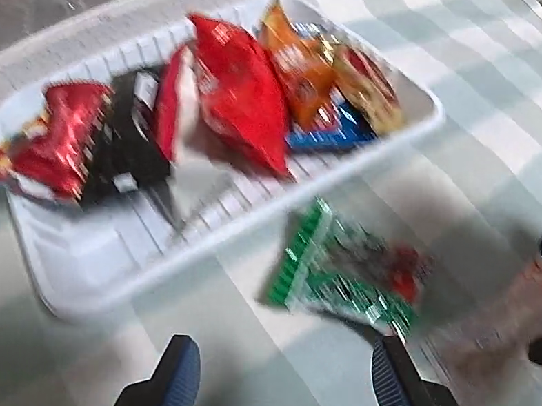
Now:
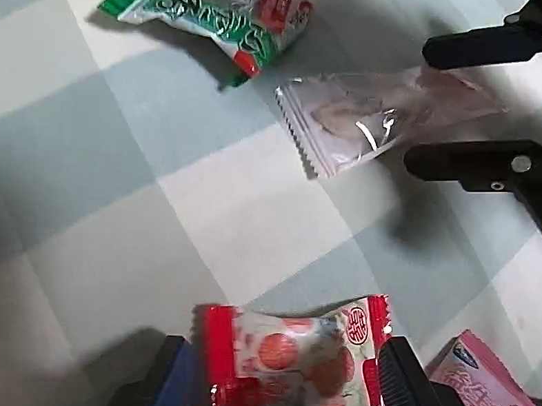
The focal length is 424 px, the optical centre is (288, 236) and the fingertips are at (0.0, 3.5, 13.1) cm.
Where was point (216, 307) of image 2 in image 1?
out of view
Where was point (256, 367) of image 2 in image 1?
out of view
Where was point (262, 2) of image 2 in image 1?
[394, 267]
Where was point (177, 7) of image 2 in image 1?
[335, 295]
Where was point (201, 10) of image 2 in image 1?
[353, 295]
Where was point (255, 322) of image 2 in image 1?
out of view
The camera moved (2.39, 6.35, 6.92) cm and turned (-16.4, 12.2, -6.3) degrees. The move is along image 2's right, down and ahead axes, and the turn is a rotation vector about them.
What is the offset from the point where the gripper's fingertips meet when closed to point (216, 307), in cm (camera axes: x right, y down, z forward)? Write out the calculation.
Same point in image 1: out of view, so can't triangulate
Depth by eye ≈ 14.4 cm
Right of the camera = (x - centre x) × depth / focal length = (216 - 288) × 14.4 / 424 = -2.4 cm
Down from the camera = (y - centre y) × depth / focal length = (307 - 236) × 14.4 / 424 = 2.4 cm
Offset = (right, down, depth) - fingertips = (-2.4, 2.4, 14.4) - (0.0, 3.5, 13.1) = (-2.4, -1.1, 1.3) cm
Between the fingers? no
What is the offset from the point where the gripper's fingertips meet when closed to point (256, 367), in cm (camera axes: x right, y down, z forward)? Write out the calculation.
Same point in image 1: out of view, so can't triangulate
Depth by eye ≈ 14.4 cm
Right of the camera ≈ -1.1 cm
Down from the camera ≈ 4.6 cm
Offset = (right, down, depth) - fingertips = (-1.1, 4.6, 14.4) - (0.0, 3.5, 13.1) = (-1.1, 1.1, 1.3) cm
Between the fingers? maybe
